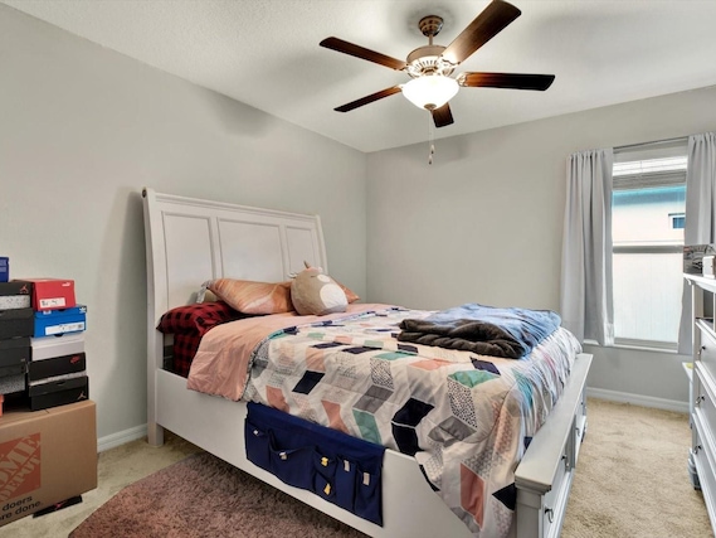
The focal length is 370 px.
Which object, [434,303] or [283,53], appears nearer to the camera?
[283,53]

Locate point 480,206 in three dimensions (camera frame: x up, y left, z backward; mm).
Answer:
(635, -1234, -3771)

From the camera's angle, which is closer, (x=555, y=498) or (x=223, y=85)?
(x=555, y=498)

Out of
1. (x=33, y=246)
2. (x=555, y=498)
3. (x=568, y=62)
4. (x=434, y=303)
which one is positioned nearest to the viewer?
(x=555, y=498)

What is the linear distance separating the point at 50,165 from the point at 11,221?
14.7 inches

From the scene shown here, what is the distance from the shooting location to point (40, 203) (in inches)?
83.3

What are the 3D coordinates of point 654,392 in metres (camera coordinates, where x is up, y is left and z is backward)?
(-1.00, -2.42, -3.02)

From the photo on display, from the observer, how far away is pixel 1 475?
1.51 m

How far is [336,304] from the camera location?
266 cm

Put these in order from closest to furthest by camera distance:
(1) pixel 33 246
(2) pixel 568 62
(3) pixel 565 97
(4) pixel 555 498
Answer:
1. (4) pixel 555 498
2. (1) pixel 33 246
3. (2) pixel 568 62
4. (3) pixel 565 97

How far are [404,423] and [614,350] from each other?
274 centimetres

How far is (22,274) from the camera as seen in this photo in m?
2.04

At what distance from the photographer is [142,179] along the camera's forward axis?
2554mm

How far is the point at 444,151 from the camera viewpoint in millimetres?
3975

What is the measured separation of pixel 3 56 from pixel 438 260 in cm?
357

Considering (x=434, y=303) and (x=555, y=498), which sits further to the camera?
(x=434, y=303)

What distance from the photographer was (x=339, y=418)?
1.50m

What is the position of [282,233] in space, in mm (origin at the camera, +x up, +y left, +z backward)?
(313, 673, -3342)

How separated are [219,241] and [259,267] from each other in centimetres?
41

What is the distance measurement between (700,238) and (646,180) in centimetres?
61

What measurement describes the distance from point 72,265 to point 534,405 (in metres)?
2.54

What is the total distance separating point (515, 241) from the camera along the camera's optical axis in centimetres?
360

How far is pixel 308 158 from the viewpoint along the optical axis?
381cm
